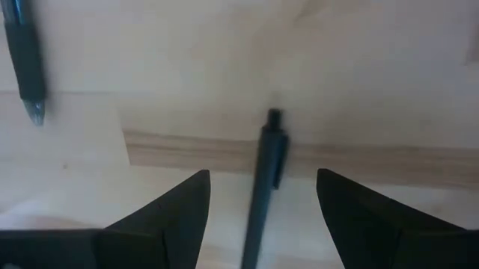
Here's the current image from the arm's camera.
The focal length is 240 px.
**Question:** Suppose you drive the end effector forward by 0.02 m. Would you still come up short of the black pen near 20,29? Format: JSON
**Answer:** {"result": true}

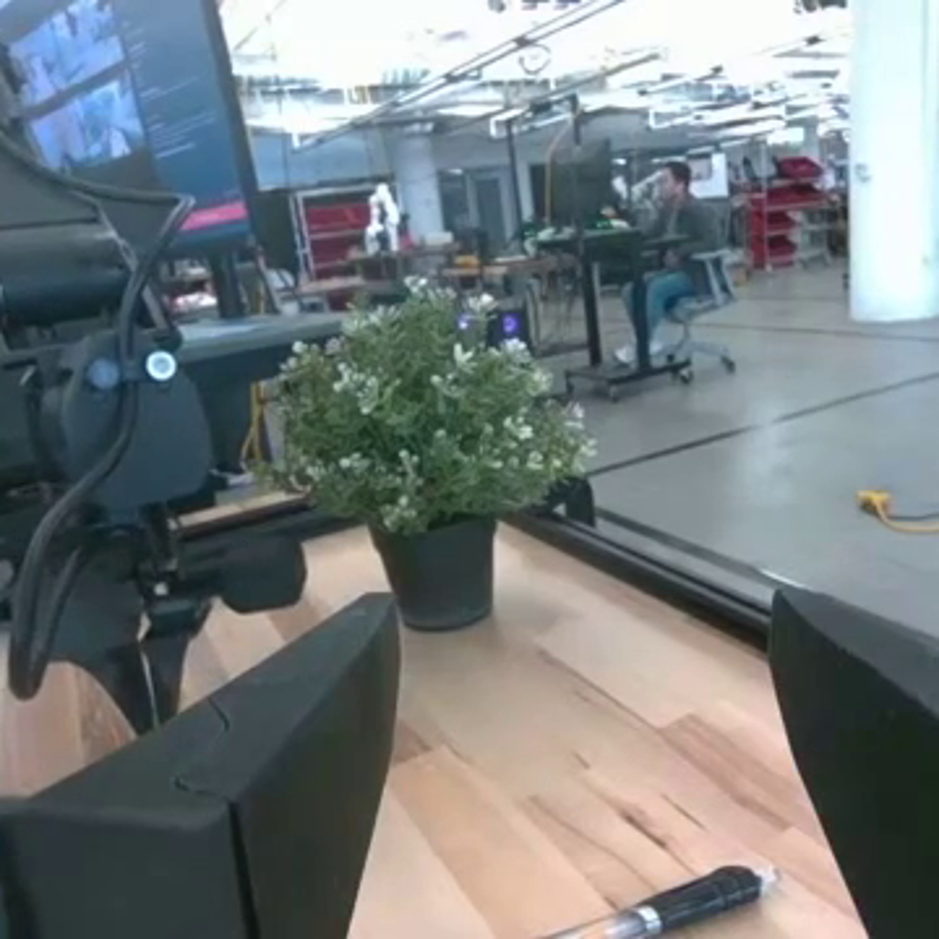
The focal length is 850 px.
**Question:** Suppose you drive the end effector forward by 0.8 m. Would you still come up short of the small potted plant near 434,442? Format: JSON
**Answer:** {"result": false}

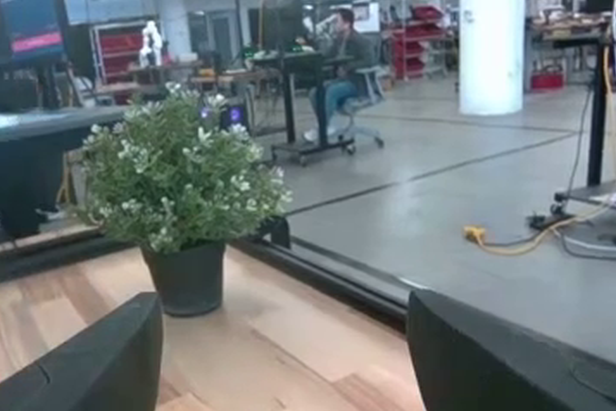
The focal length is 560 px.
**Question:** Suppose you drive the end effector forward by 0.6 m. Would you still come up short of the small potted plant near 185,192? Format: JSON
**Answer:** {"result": false}

